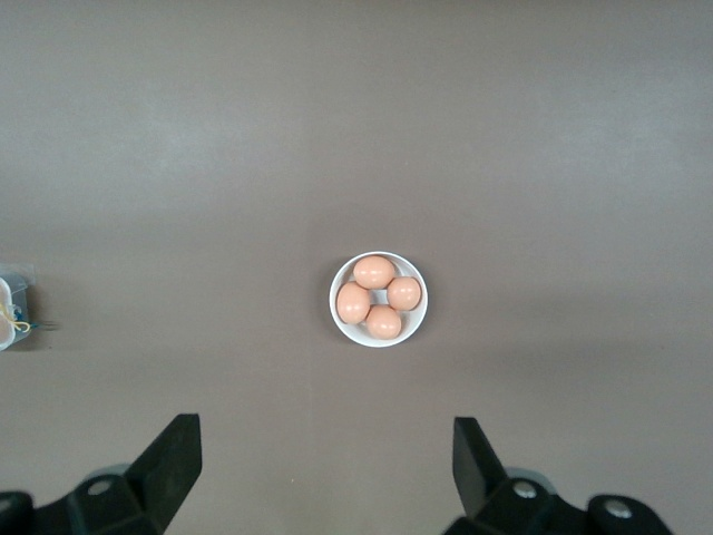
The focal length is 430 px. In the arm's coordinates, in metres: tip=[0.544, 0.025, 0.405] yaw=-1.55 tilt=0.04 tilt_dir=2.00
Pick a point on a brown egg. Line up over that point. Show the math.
Brown egg: pixel (372, 270)
Going straight down, the gripper lands at: (359, 278)
Gap right in the image ≈ 0.016 m
Gap up in the image ≈ 0.010 m
Image right, in the arm's axes = (cos(yaw), sin(yaw)) = (cos(-1.55), sin(-1.55)) = (0.021, -1.000)
Image up, in the arm's axes = (-sin(yaw), cos(yaw)) = (1.000, 0.021)
Move = gap right * image right + gap up * image up = 0.016 * (0.021, -1.000) + 0.010 * (1.000, 0.021) = (0.010, -0.016) m
Target = tip + move = (0.544, 0.025) + (0.010, -0.016) = (0.554, 0.009) m
Length of the move = sqrt(0.010^2 + (-0.016)^2) = 0.019 m
Lined up already (within 0.02 m)? 0.019 < 0.02, so yes
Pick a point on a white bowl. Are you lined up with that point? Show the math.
White bowl: pixel (412, 318)
Going straight down, the gripper lands at: (359, 278)
Gap right in the image ≈ 0.066 m
Gap up in the image ≈ -0.052 m
Image right, in the arm's axes = (cos(yaw), sin(yaw)) = (cos(-1.55), sin(-1.55)) = (0.021, -1.000)
Image up, in the arm's axes = (-sin(yaw), cos(yaw)) = (1.000, 0.021)
Move = gap right * image right + gap up * image up = 0.066 * (0.021, -1.000) + (-0.052) * (1.000, 0.021) = (-0.051, -0.067) m
Target = tip + move = (0.544, 0.025) + (-0.051, -0.067) = (0.493, -0.042) m
Length of the move = sqrt((-0.051)^2 + (-0.067)^2) = 0.084 m
Lined up (within 0.02 m)? 0.084 >= 0.02, so no
